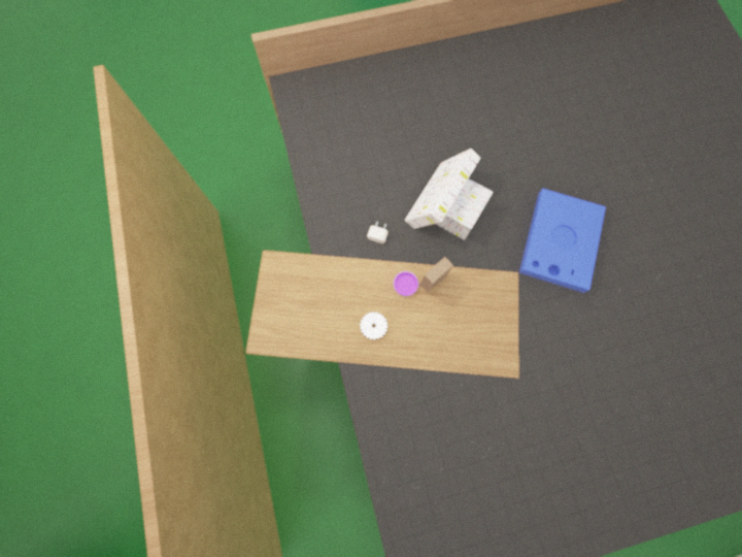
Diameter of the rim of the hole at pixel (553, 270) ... 1.0 inches
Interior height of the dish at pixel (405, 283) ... 0.4 inches
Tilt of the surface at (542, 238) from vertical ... 90°
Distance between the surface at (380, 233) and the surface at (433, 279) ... 6.4 inches
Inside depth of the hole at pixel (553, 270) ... 0.7 inches
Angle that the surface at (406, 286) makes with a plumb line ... 89°
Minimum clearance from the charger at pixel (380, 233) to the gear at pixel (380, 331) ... 6.1 inches
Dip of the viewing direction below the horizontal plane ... 74°
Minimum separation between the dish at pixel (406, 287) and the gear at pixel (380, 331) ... 2.3 inches
